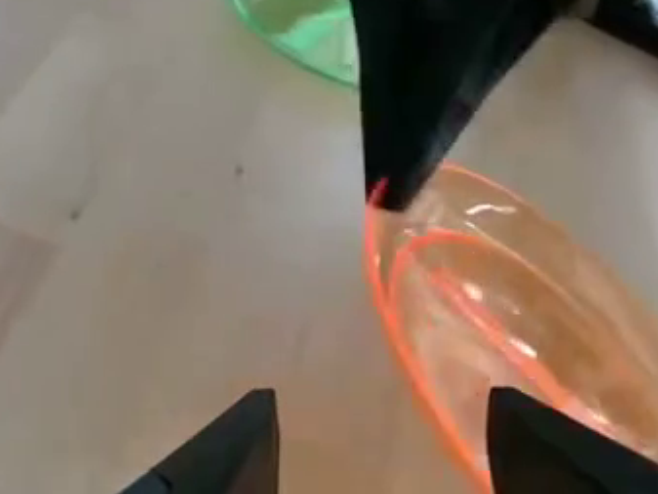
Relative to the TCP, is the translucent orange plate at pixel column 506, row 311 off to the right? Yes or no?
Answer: Yes.
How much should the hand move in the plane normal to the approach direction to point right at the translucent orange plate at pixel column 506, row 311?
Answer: 0.076 m right, then 0.042 m down.
